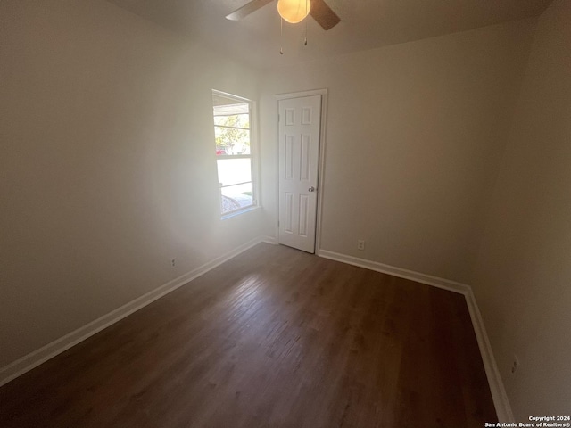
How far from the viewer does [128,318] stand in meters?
2.10

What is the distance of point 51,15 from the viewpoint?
1482 mm

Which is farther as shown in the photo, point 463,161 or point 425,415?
point 463,161

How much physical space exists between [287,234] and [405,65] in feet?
8.22

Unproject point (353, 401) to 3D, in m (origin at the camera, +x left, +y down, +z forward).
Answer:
(-0.42, 1.14, 1.43)

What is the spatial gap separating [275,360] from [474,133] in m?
2.64

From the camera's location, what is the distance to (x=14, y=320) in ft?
5.02

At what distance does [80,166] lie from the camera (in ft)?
5.65

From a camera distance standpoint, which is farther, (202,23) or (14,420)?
(202,23)

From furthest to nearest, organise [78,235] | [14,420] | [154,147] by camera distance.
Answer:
[154,147] > [78,235] > [14,420]

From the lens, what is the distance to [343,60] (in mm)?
2654

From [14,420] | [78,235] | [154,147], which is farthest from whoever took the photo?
[154,147]

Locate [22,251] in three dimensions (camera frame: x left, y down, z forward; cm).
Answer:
(171, 25, 152)

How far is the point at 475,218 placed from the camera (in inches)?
92.1

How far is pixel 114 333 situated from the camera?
6.36 feet

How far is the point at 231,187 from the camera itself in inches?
129

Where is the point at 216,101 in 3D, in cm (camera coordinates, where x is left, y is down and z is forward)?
(85, -139, 290)

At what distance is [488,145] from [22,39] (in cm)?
354

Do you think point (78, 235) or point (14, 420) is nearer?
point (14, 420)

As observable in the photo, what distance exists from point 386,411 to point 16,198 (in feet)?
8.52

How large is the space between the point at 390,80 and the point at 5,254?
136 inches

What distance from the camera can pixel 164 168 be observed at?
2303 mm

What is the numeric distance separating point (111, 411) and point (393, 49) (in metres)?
3.67
